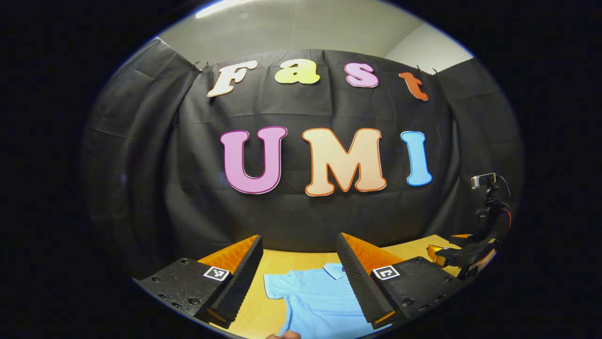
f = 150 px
Query: How far would I have to move to get from point (350, 101) to point (229, 237) in a straight line in centimetres? Leave out the unit.
Result: 95.2
Query: How far would I have to move to get from point (260, 279) to point (386, 112) in a straight line in centimetres? Leave out the unit.
Result: 94.5
Query: How far would I have to move to get from point (259, 215) to point (282, 79) in a straight line in centimetres? Leave out the unit.
Result: 79.0
Query: point (229, 237) further than 40 centimetres from cam
(yes/no)
Result: Yes
Query: depth check: point (260, 279) beyond point (350, 101)? (yes/no)
Result: No
